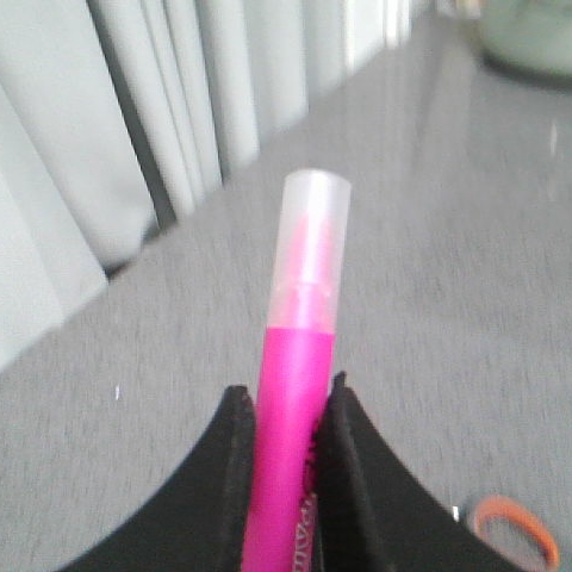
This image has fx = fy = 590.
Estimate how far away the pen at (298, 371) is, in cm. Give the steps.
Real size ~ 1.3 cm
Edge pixels: (261, 368), (329, 375)
Size in pixels = sqrt((329 - 261)**2 + (375 - 368)**2) = 68 px
Distance = focal length * real size / size in pixels = 590 * 1.3 / 68 = 11.3 cm
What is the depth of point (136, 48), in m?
0.461
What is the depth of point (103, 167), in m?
0.506
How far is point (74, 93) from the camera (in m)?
0.454
